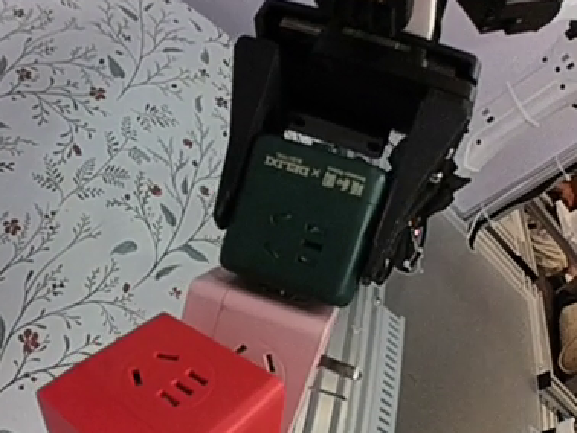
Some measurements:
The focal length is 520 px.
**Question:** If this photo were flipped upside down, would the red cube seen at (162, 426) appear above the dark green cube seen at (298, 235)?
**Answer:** yes

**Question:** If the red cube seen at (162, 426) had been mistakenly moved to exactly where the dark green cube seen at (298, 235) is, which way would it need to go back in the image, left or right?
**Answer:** left

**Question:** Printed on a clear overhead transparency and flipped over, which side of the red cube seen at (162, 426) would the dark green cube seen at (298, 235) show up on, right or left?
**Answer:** left

